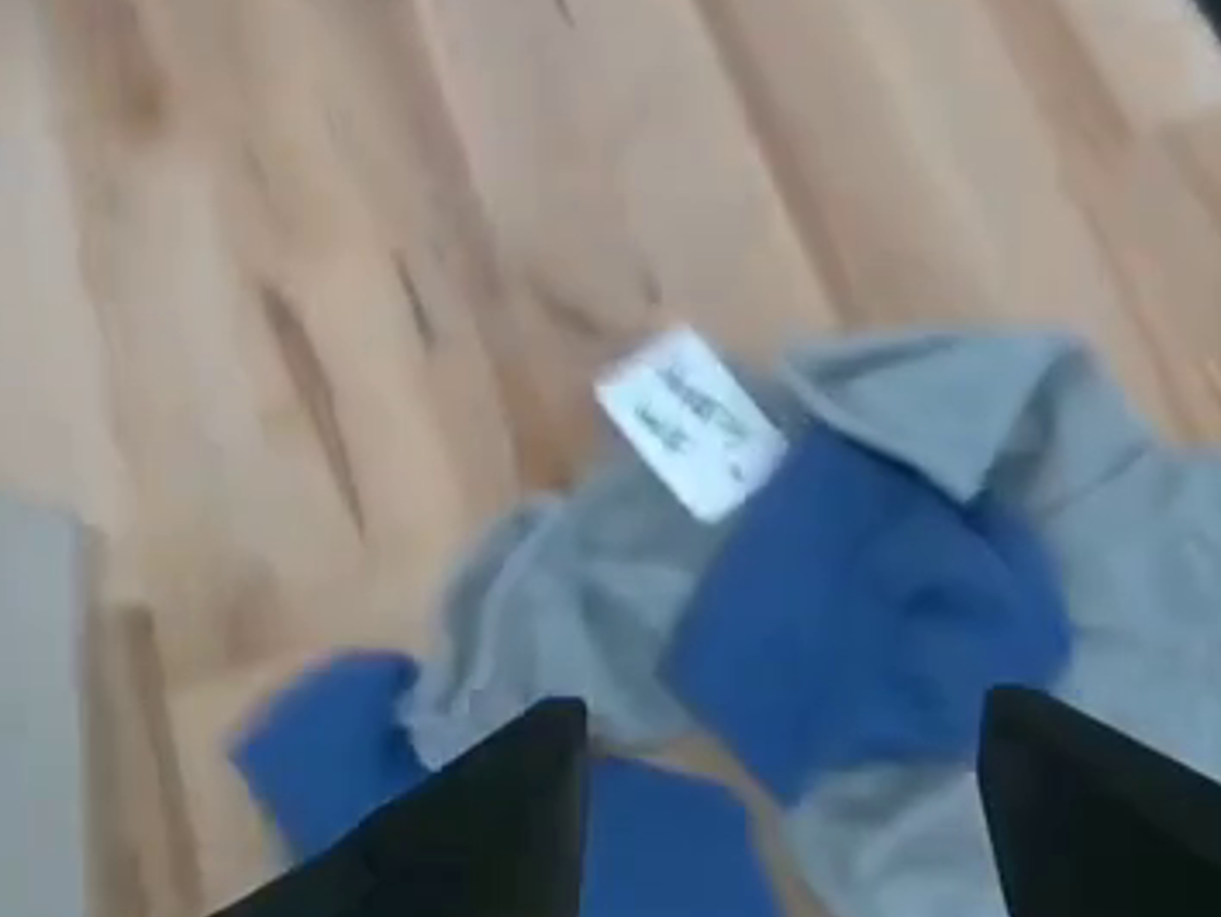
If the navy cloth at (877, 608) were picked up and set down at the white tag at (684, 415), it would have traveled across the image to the left.
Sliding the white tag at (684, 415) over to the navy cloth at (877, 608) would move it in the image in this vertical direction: down.
